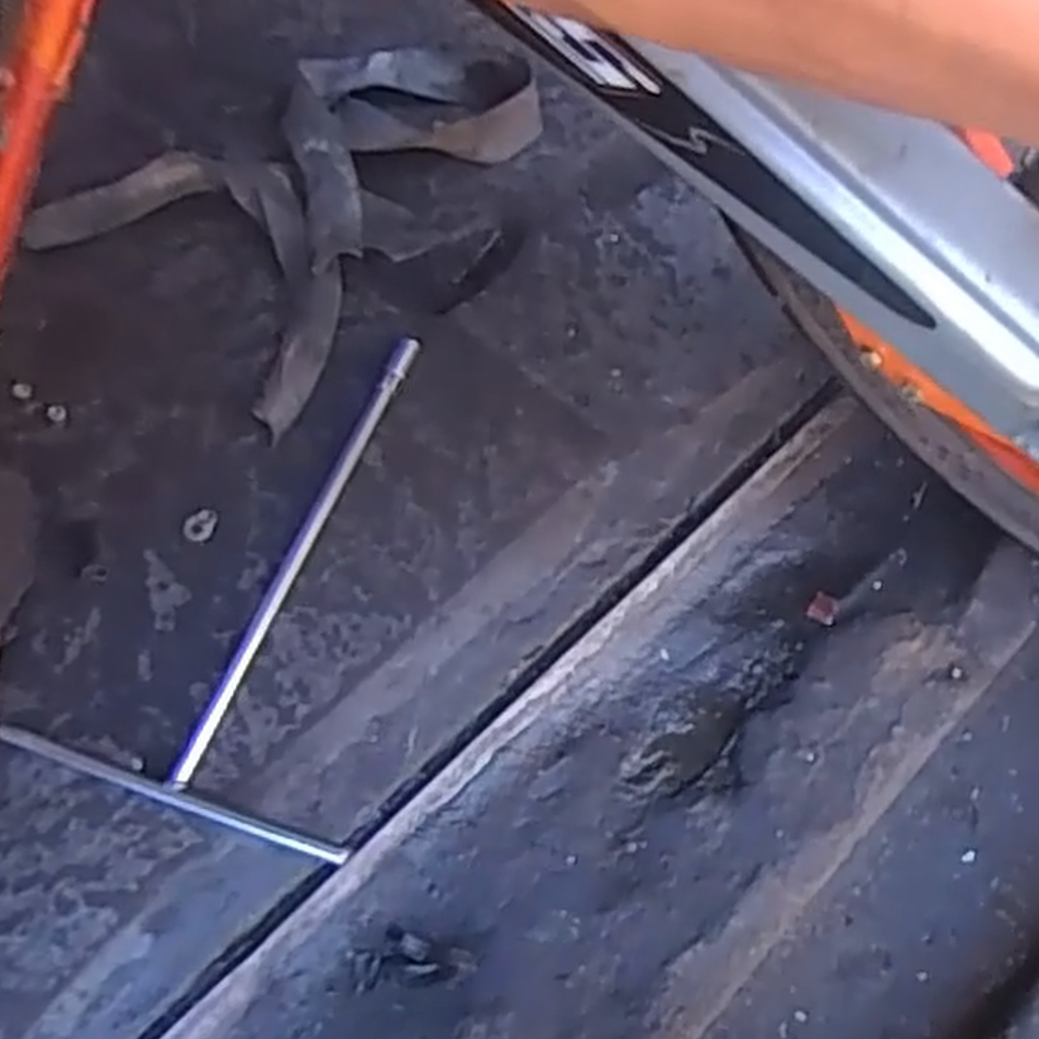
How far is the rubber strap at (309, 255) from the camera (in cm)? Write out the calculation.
Edges: (540, 109), (253, 410)
True size ≈ 26.9 cm
Size in pixels = √((540 - 253)² + (410 - 109)²) = 416 px
Focal length ≈ 1100 px
Distance = focal length · true size / size in pixels = 1100 · 26.9 / 416 = 71.1 cm
